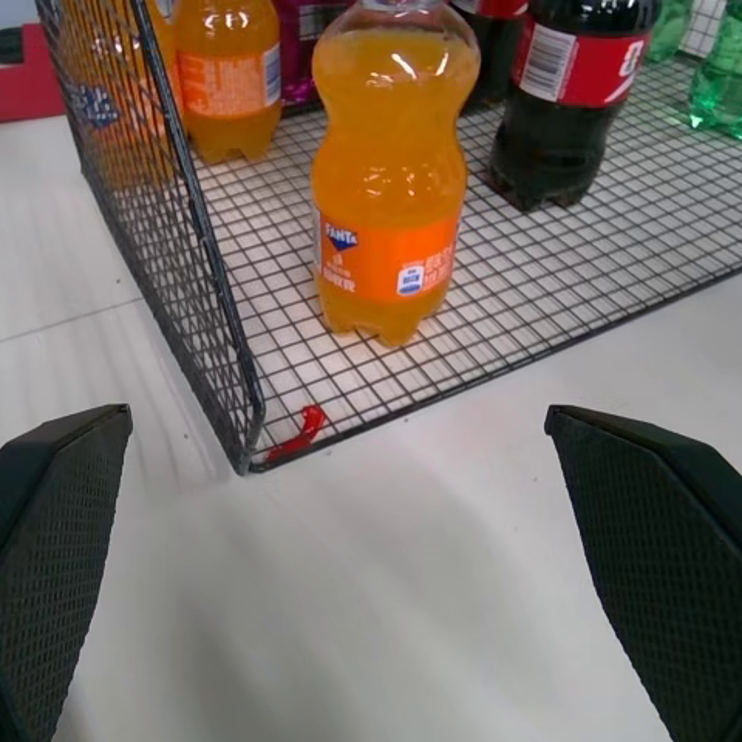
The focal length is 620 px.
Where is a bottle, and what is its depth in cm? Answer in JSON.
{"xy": [398, 61], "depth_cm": 19.7}
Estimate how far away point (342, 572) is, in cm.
21.3
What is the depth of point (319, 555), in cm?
21.7
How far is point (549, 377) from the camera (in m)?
0.270
